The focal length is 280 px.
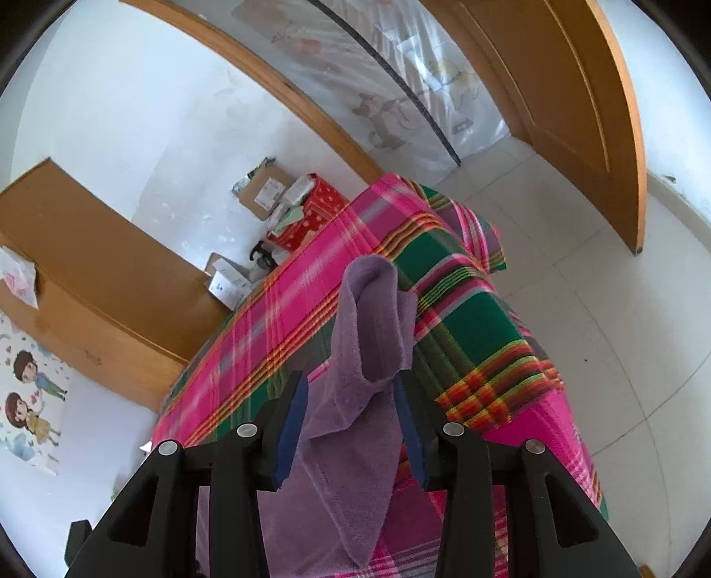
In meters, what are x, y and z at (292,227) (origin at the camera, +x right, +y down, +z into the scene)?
(-0.226, -0.221, 0.957)

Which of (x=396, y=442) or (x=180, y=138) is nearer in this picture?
(x=396, y=442)

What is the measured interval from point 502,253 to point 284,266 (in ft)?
1.175

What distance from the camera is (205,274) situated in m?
1.363

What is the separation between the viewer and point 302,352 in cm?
21.4

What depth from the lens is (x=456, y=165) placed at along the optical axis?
1.418 metres

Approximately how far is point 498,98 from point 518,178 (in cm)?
47.5

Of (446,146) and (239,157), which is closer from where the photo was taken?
(239,157)

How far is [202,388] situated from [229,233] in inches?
41.97

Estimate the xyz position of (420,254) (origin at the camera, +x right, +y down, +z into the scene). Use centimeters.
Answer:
(4.4, -2.3, 18.2)

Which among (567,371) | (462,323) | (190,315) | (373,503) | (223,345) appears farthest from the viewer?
(190,315)

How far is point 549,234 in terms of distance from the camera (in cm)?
81.7

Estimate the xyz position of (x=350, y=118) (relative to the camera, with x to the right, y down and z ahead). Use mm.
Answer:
(-24, -857, 1197)

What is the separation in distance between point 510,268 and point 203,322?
53.16 inches

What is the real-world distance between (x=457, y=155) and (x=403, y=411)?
162.9 cm

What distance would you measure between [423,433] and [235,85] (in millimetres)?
1211

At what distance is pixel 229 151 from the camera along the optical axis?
973 millimetres

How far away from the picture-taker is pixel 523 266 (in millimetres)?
842

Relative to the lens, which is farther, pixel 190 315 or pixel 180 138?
pixel 190 315

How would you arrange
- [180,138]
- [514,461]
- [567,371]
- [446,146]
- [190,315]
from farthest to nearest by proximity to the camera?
[446,146] > [190,315] > [180,138] > [567,371] > [514,461]

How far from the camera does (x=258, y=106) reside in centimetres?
86.8

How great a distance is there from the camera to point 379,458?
4.56 inches

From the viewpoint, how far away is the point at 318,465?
0.129 meters
